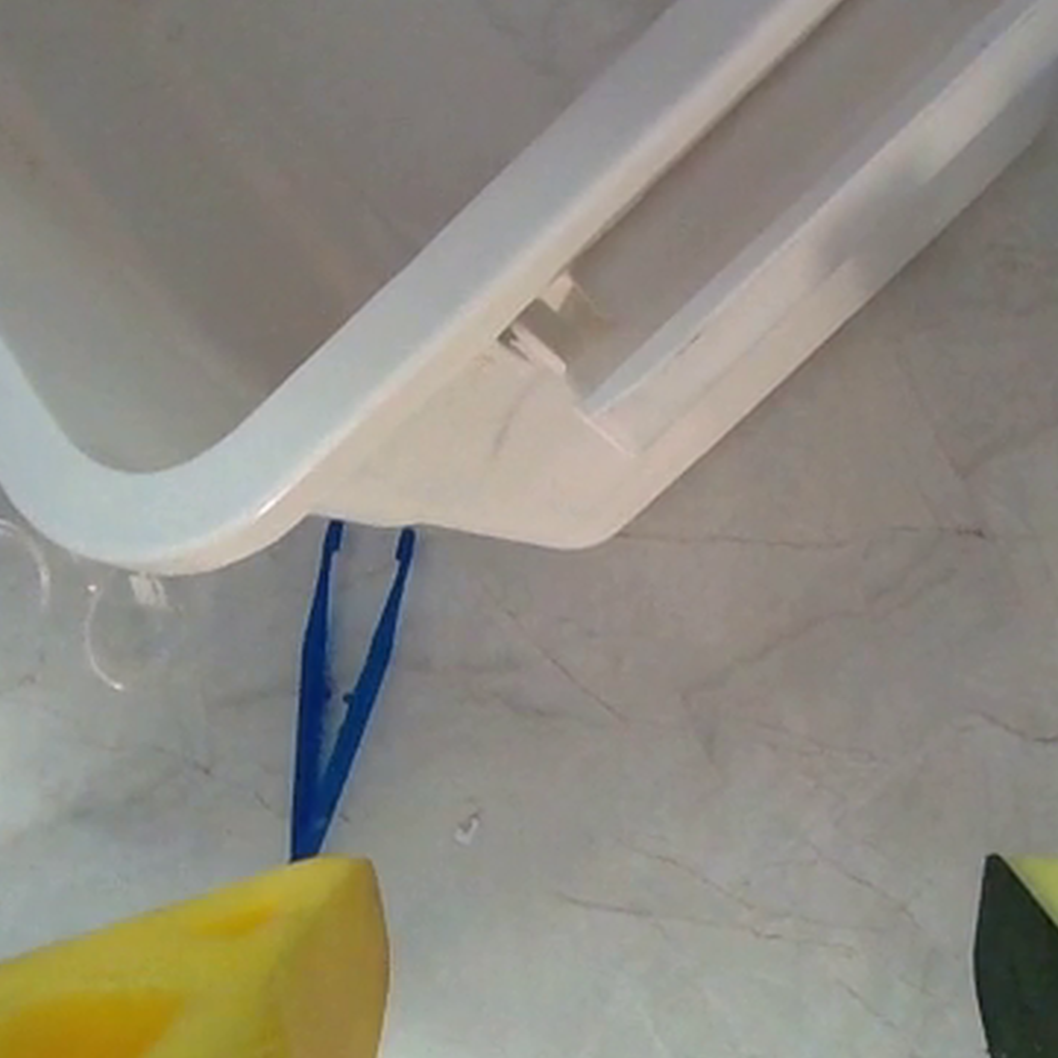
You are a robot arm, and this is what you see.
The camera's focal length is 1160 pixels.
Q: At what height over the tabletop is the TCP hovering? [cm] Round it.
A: 21
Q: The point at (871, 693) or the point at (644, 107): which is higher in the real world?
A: point at (644, 107)
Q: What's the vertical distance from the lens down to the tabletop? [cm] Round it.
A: 30
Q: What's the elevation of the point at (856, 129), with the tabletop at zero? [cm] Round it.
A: 16
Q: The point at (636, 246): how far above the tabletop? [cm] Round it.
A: 16
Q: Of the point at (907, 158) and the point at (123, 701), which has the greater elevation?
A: point at (907, 158)
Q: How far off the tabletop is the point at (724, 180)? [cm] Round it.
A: 16
